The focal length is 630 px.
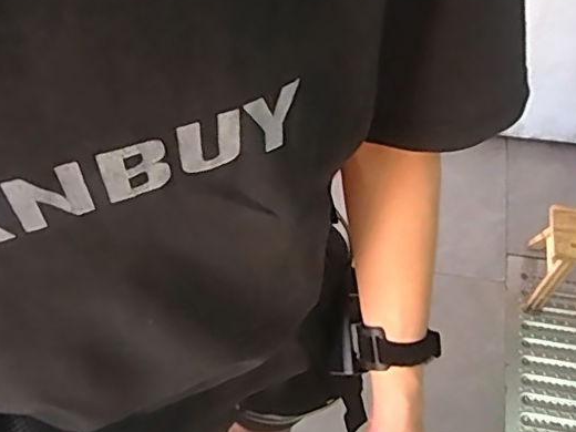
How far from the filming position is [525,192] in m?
1.713

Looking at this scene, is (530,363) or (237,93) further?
(530,363)

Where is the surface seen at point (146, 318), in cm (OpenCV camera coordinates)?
(-7.5, 5.4, 33.5)

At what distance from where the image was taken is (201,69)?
0.236 m

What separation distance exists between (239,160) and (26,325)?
0.130 meters

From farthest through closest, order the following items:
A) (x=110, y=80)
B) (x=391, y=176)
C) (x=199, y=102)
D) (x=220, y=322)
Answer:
1. (x=391, y=176)
2. (x=220, y=322)
3. (x=199, y=102)
4. (x=110, y=80)

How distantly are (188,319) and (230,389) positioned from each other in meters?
0.168

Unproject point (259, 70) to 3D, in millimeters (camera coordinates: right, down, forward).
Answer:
(-11, -59, 253)

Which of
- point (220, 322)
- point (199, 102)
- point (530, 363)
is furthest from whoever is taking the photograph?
point (530, 363)

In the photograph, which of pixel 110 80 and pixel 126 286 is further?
pixel 126 286

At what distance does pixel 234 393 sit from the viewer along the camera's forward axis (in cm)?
51.3

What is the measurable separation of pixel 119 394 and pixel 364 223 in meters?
0.210

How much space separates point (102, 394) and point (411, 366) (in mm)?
236

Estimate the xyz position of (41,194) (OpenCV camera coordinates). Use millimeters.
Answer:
(-97, -9, 251)

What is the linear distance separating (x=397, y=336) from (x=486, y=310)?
115.2 cm

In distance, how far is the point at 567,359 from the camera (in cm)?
145.0

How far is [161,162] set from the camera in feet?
0.864

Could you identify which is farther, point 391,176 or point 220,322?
point 391,176

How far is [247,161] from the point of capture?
284mm

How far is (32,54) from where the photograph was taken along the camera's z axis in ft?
0.662

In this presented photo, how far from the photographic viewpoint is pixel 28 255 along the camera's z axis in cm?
27.2

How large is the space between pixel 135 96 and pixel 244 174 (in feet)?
0.242

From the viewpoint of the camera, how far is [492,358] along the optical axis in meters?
1.474
